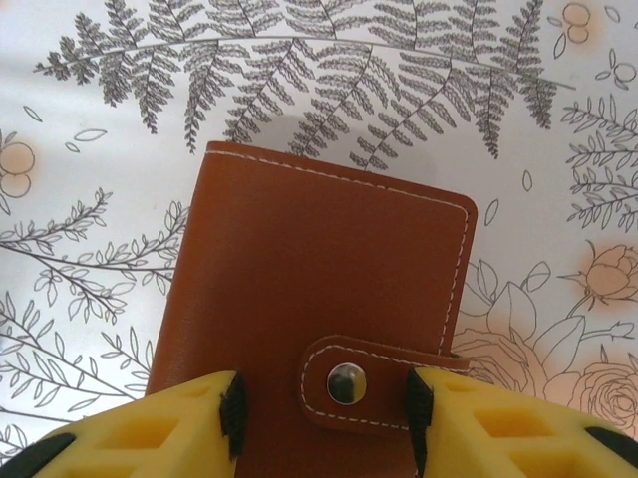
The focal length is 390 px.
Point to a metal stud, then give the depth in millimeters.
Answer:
[346,383], 90 millimeters

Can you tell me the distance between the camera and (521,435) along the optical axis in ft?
0.227

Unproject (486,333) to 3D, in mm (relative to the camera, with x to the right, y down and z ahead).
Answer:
(49, 28, 116)

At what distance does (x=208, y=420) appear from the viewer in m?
0.066

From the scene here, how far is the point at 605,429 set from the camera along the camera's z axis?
0.201 ft

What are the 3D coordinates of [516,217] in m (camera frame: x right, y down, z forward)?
(0.060, -0.007, 0.119)

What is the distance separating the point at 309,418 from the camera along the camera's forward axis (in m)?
0.090

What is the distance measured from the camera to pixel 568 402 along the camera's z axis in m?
0.116

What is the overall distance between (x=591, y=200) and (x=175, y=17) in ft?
0.463

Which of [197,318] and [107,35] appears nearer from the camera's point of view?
[197,318]

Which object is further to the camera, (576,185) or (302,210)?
(576,185)

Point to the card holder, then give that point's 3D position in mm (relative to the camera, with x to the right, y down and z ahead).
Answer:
(308,290), at (-3, 12, 93)

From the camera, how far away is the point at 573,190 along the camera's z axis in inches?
4.74

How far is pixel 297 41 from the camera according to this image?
0.120 meters

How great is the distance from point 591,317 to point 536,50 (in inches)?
3.37

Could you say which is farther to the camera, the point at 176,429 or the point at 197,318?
the point at 197,318

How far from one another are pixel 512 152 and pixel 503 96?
18 mm

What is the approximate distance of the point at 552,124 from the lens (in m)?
0.122

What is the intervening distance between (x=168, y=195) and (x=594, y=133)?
13.3 cm
